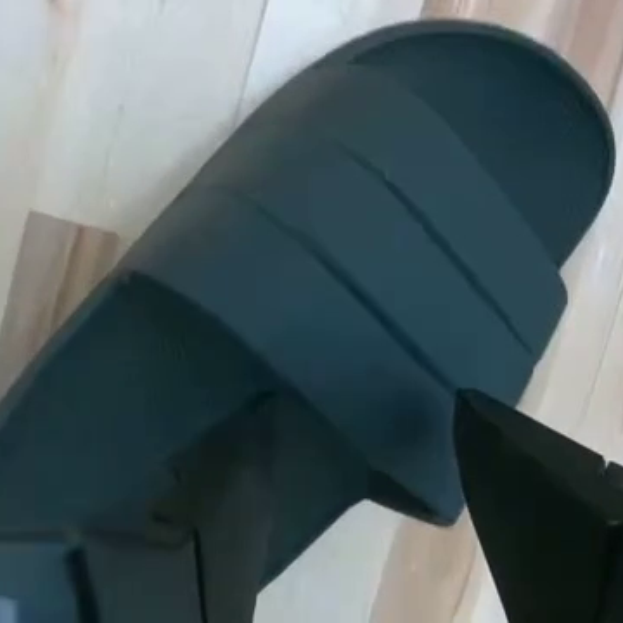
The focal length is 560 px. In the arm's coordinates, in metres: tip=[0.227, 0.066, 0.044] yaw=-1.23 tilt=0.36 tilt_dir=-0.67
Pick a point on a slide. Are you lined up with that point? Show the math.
Slide: pixel (329, 329)
Where the gripper would land: (364, 406)
Gap right in the image ≈ -0.006 m
Gap up in the image ≈ 0.015 m
Image right, in the arm's axes = (cos(yaw), sin(yaw)) = (cos(-1.23), sin(-1.23)) = (0.334, -0.942)
Image up, in the arm's axes = (-sin(yaw), cos(yaw)) = (0.942, 0.334)
Move = gap right * image right + gap up * image up = -0.006 * (0.334, -0.942) + 0.015 * (0.942, 0.334) = (0.012, 0.011) m
Target = tip + move = (0.227, 0.066) + (0.012, 0.011) = (0.239, 0.077) m
Distance to move = sqrt(0.012^2 + 0.011^2) = 0.016 m
Lined up (within 0.02 m)? 0.016 < 0.02, so yes
